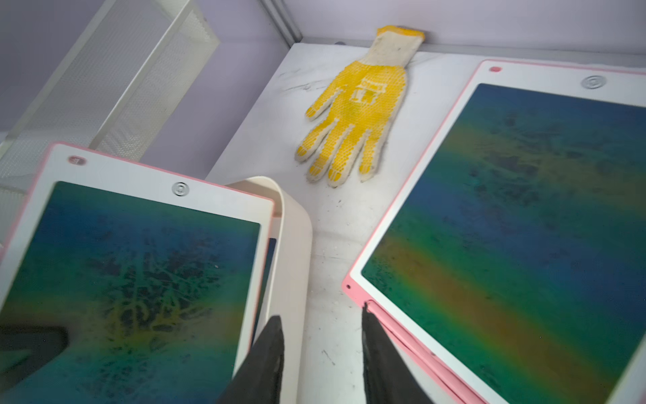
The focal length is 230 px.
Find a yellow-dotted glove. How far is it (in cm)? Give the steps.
Position in the image: (364, 94)
Edge pixels: (327, 177), (383, 27)
Size in pixels = sqrt((383 - 327)^2 + (177 - 27)^2) = 160 px
Actual size: about 22.8 cm
Depth = focal length * actual size / size in pixels = 230 * 22.8 / 160 = 32.8 cm
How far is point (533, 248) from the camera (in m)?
0.181
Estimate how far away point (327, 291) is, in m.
0.254
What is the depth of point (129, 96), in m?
0.251
